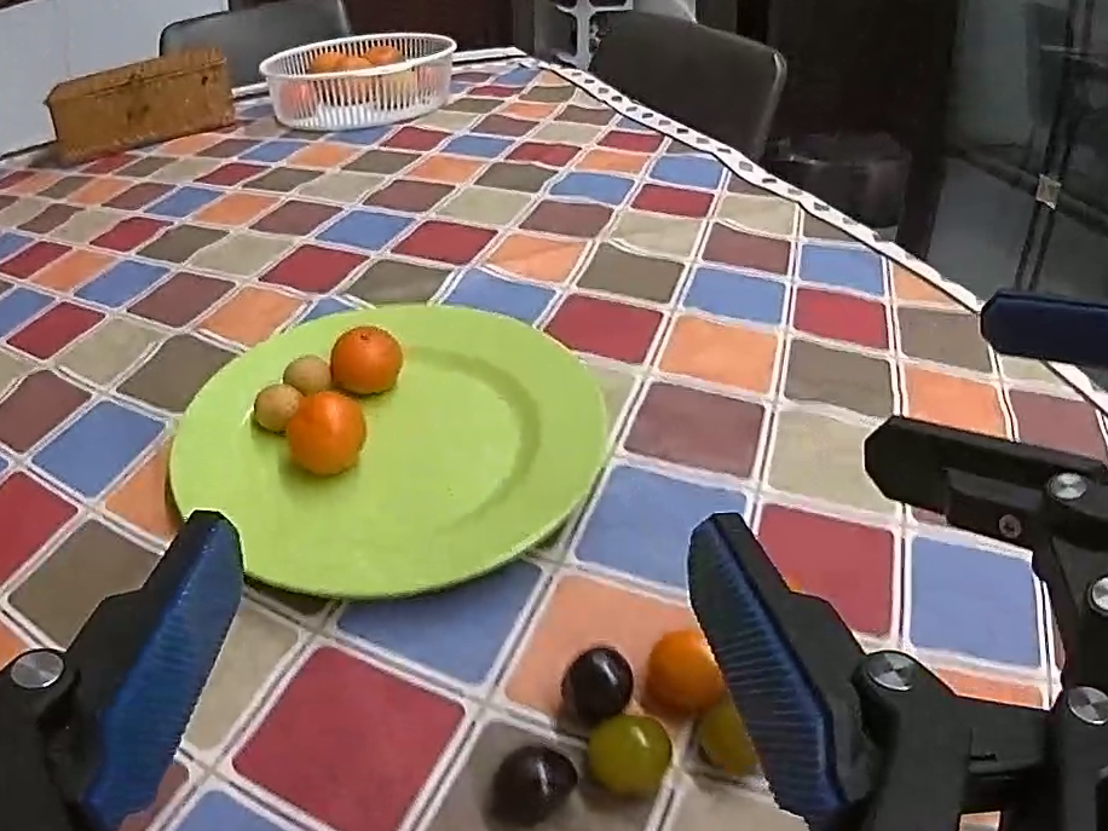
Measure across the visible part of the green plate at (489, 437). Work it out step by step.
Actual size ≈ 21.9 cm
Edges: (170, 487), (605, 417)
Size in the image = √((605 − 170)² + (487 − 417)²) = 441 px
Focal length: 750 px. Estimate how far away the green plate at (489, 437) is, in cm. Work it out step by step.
Distance = focal length × actual size ÷ size in the image = 750 × 21.9 ÷ 441 = 37.2 cm
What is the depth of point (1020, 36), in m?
1.051
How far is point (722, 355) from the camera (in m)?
0.440
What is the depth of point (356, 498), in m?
0.351
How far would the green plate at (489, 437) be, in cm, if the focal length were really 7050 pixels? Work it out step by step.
Distance = focal length × actual size ÷ size in the image = 7050 × 21.9 ÷ 441 = 350.1 cm
